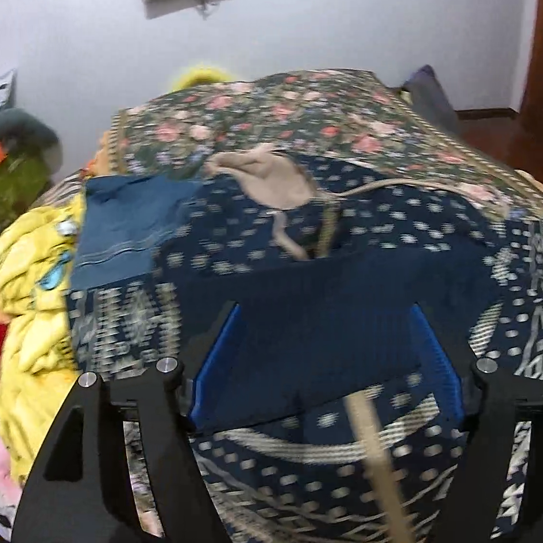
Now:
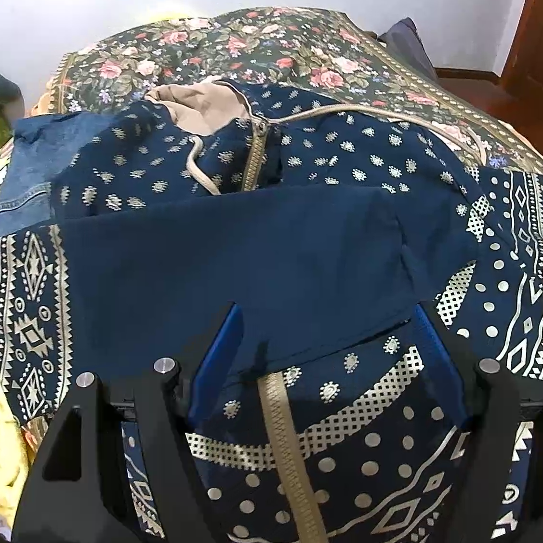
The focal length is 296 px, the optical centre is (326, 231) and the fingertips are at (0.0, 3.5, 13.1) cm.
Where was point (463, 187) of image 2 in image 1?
[488, 241]
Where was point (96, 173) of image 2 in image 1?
[203, 244]
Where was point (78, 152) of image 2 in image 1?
[178, 222]
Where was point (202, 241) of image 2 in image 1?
[297, 297]
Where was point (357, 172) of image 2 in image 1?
[407, 236]
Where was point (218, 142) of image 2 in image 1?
[299, 218]
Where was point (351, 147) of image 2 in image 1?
[399, 216]
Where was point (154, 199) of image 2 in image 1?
[255, 265]
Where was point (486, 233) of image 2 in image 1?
[508, 278]
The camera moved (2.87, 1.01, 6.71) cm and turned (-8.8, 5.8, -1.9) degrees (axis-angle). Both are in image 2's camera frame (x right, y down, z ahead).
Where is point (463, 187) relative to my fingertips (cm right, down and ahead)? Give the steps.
In image 1: (488, 241)
Lens distortion: too large to triangulate
Estimated depth: about 23.8 cm
Right of the camera: about 12.0 cm
Down from the camera: about -3.9 cm
Offset = (right, down, depth) - fingertips = (12.0, -3.9, 23.8) - (0.0, 3.5, 13.1) = (12.0, -7.4, 10.7) cm
Is that point where the fingertips would close? no
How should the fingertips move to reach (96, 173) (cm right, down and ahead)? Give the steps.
In image 1: (203, 244)
Lens distortion: too large to triangulate
Estimated depth: about 14.9 cm
Right of the camera: about -15.3 cm
Down from the camera: about -3.8 cm
Offset = (right, down, depth) - fingertips = (-15.3, -3.8, 14.9) - (0.0, 3.5, 13.1) = (-15.3, -7.3, 1.8) cm
Is that point where the fingertips would close? no
